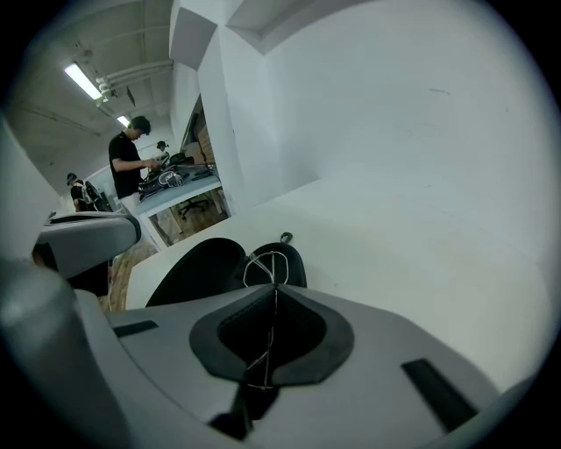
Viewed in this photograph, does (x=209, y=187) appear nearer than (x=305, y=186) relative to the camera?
No

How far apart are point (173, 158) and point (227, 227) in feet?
7.851

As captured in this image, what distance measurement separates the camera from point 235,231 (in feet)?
0.834

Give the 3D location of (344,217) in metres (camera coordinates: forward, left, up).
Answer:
(0.266, -0.139, 0.008)

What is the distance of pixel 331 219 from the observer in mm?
266

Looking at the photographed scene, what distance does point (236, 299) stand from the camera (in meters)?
0.076

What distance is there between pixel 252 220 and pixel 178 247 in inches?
6.74

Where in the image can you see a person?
(131, 162)

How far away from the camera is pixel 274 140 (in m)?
0.554

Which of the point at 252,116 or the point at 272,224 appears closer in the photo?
the point at 272,224

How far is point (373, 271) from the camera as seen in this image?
0.154 m

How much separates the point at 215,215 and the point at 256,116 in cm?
194.7

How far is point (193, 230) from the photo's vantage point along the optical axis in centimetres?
184.0

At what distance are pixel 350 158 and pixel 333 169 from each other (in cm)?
7.2

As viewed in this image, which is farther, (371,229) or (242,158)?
(242,158)

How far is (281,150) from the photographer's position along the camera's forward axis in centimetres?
56.2

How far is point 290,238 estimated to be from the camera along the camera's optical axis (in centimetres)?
22.2

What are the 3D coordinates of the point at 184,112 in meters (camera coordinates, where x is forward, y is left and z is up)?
(1.173, 1.206, 1.377)
